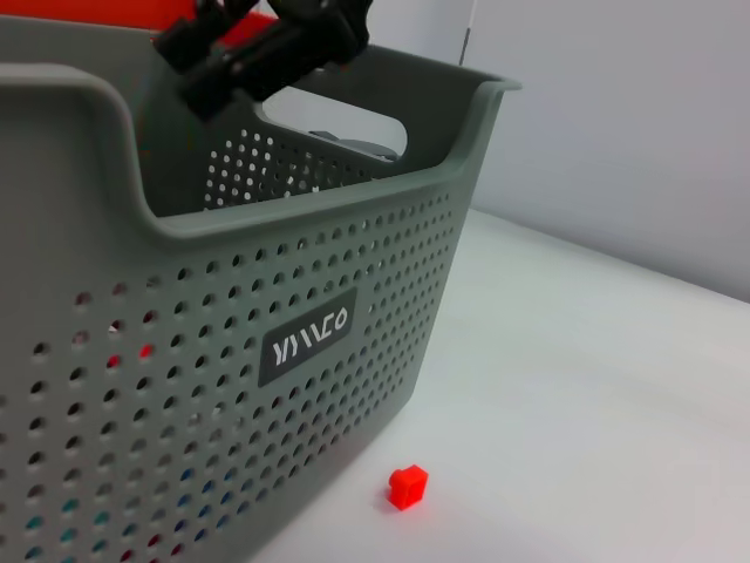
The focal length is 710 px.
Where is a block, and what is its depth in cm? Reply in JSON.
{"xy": [408, 486], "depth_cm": 33.9}
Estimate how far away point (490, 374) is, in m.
0.491
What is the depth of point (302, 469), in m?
0.300
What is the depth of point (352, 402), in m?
0.322
